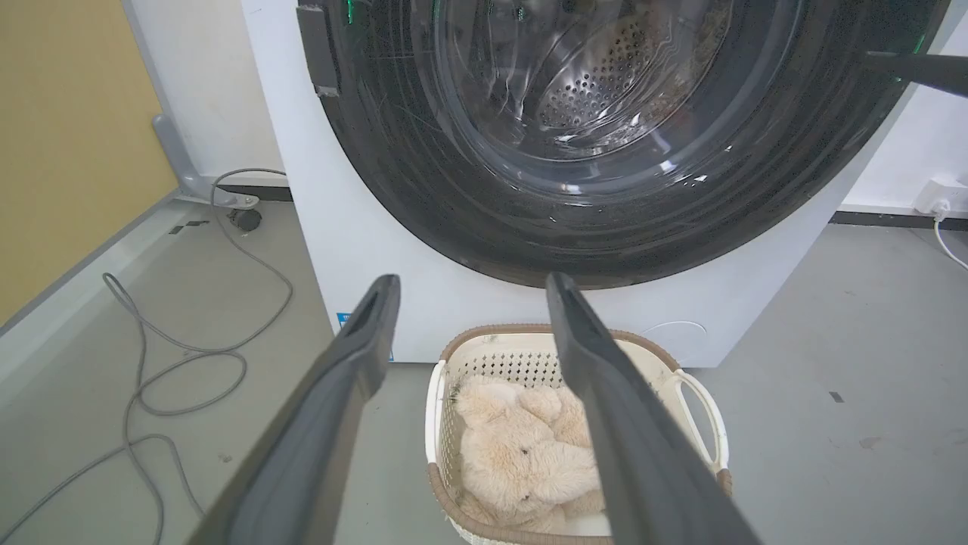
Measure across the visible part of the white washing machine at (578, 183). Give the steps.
Real size ≈ 60.5 cm
Edges: (290, 183), (852, 183)
Size in the image = 852 - 290 = 562 px
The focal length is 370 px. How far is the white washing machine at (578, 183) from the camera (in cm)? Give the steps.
Depth = focal length · real size / size in the image = 370 · 60.5 / 562 = 39.8 cm
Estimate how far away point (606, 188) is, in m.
0.41
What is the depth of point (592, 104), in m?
0.39
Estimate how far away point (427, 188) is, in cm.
36.2
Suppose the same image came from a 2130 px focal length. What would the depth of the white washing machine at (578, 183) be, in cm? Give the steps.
Depth = focal length · real size / size in the image = 2130 · 60.5 / 562 = 229.3 cm
